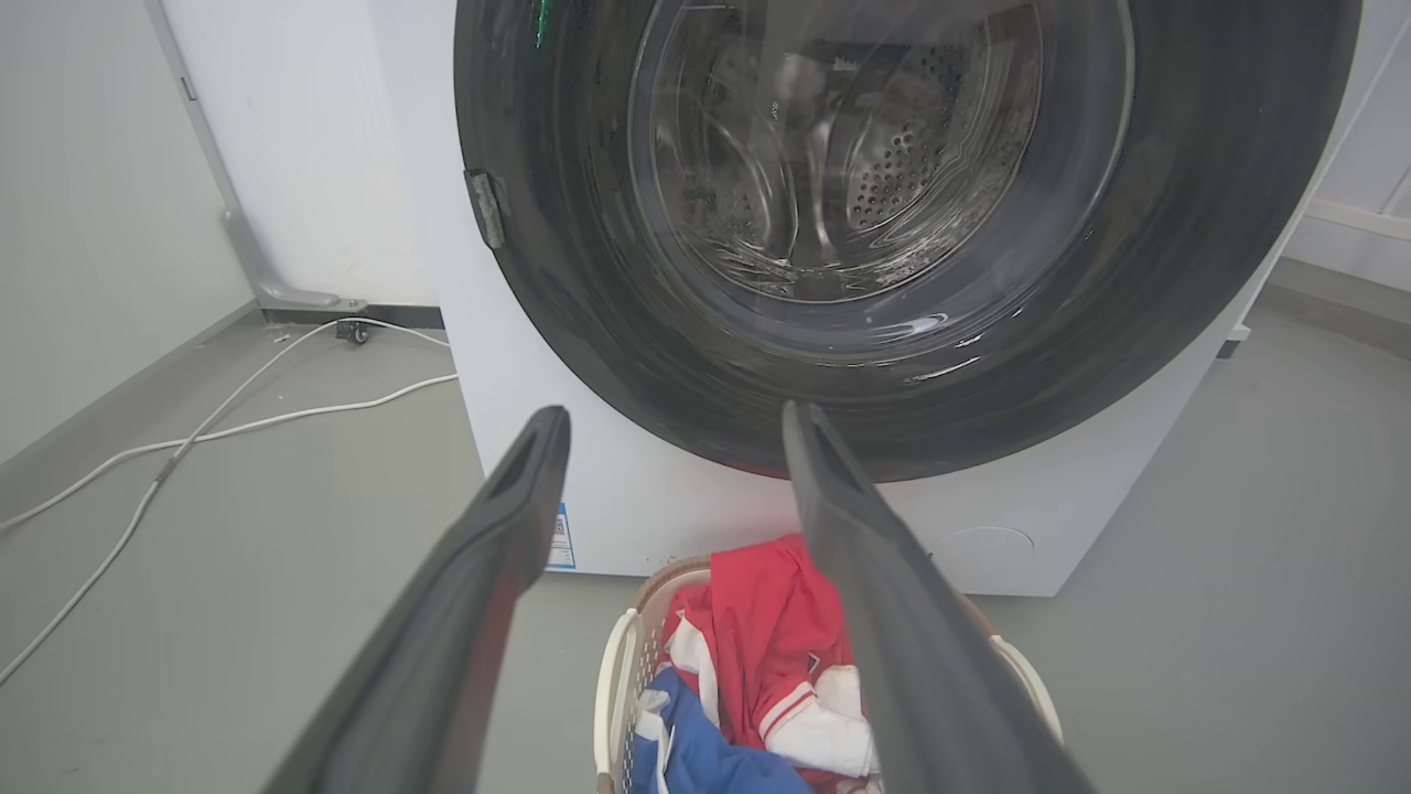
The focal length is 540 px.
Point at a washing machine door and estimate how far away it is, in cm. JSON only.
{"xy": [551, 286], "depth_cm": 36.8}
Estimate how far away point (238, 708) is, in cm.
51.2
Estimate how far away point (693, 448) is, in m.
0.44
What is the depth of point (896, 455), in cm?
41.8
